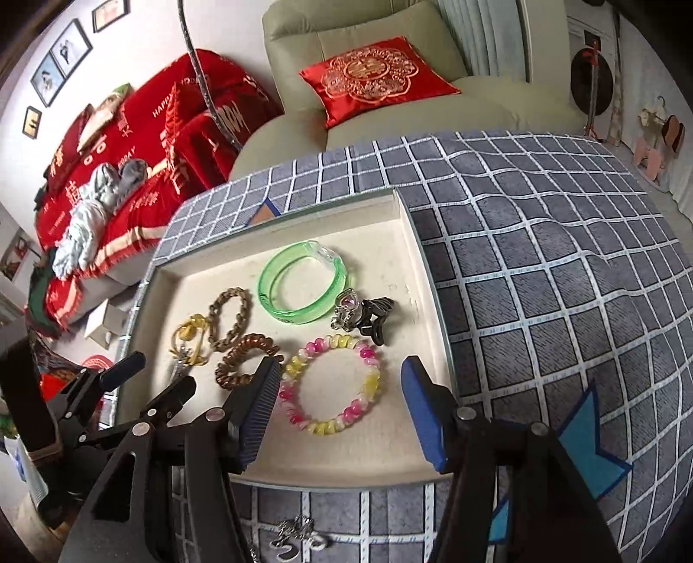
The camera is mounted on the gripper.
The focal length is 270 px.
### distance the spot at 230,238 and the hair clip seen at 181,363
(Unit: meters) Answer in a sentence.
The spot at 230,238 and the hair clip seen at 181,363 sit about 0.130 m from each other.

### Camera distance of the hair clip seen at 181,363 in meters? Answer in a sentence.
The hair clip seen at 181,363 has a depth from the camera of 0.211 m.

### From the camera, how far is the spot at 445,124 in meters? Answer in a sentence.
Measured from the camera, the spot at 445,124 is 0.475 m away.

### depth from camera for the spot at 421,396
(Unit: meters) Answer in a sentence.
The estimated depth of the spot at 421,396 from the camera is 0.089 m.

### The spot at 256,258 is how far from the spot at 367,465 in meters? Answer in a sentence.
Going straight from the spot at 367,465 to the spot at 256,258 covers 0.211 m.

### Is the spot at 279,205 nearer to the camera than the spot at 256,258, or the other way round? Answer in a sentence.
Of the spot at 256,258 and the spot at 279,205, the lower depth value goes to the spot at 256,258.

